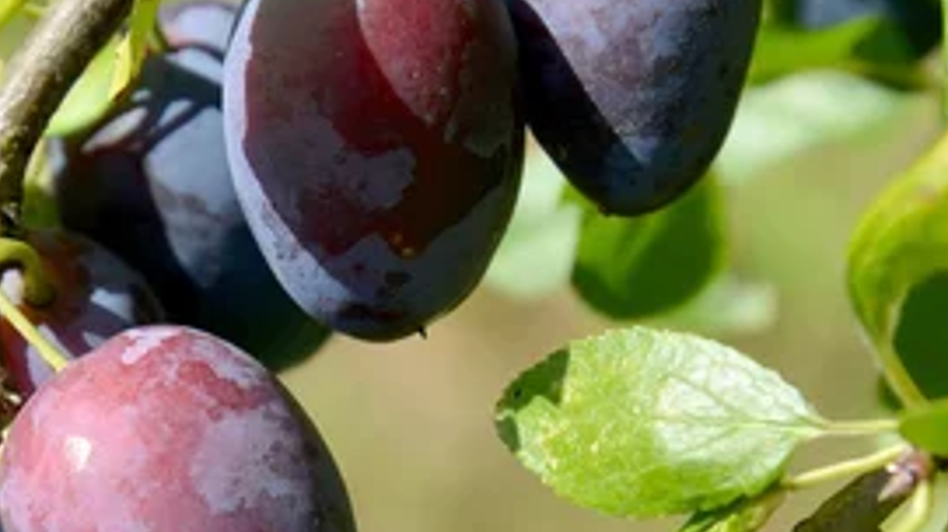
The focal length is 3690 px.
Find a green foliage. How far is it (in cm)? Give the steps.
Location: (652, 421)
Opposite edges: (498, 418), (816, 428)
Apparent size = √((816 - 498)² + (428 - 418)²) = 318 px
True size ≈ 3.5 cm
Distance = focal length × true size / apparent size = 3690 × 3.5 / 318 = 40.6 cm
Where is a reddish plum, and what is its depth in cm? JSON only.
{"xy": [183, 530], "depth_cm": 39.6}
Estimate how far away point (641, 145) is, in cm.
42.1
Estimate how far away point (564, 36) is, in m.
0.419
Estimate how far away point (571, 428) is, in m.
0.405
